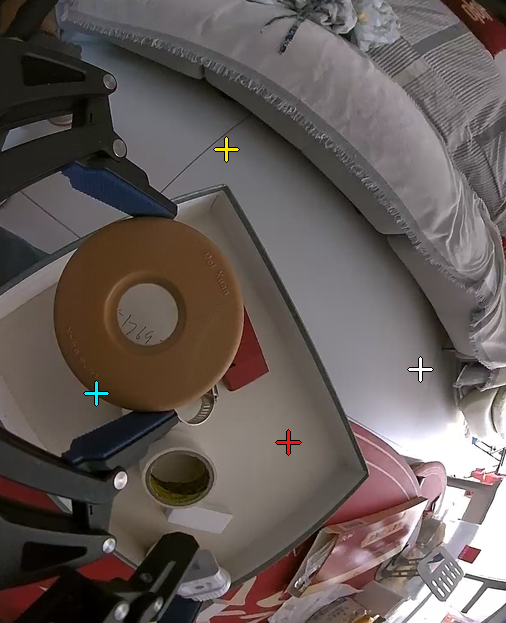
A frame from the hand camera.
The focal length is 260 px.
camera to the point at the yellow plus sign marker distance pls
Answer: 701 millimetres
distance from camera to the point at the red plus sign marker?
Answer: 199 millimetres
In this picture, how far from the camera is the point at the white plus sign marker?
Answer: 1084 millimetres
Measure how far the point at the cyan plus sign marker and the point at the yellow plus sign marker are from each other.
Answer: 819 millimetres
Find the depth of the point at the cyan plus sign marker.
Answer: 86 millimetres
